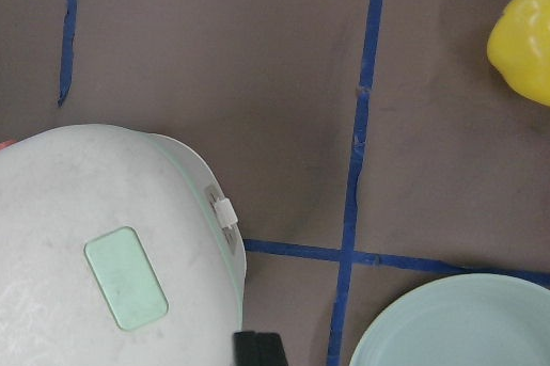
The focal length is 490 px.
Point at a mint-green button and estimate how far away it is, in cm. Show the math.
Location: (118, 259)
Opposite edges: (106, 235), (147, 323)
Apparent size = sqrt((147 - 106)^2 + (323 - 235)^2) = 97 px
Physical size: about 4.5 cm
Depth = focal length * physical size / apparent size = 490 * 4.5 / 97 = 22.7 cm
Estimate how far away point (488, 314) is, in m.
0.386
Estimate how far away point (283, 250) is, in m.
0.409
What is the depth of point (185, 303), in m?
0.233
